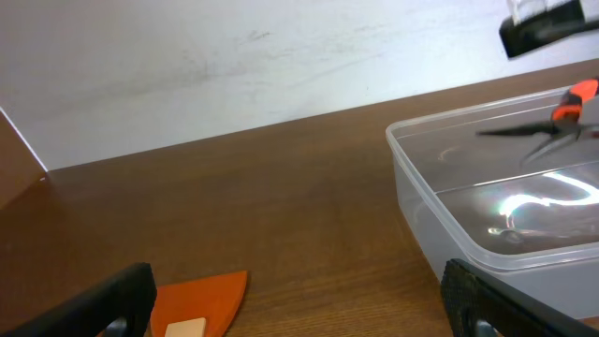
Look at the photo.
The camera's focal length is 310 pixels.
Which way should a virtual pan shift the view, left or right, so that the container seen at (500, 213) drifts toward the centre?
Right
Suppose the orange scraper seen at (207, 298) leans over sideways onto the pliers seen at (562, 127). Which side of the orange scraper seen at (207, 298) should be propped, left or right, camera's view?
Right
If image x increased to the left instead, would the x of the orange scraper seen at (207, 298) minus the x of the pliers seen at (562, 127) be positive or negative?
Positive
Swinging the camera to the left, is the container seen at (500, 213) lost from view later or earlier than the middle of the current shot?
Earlier
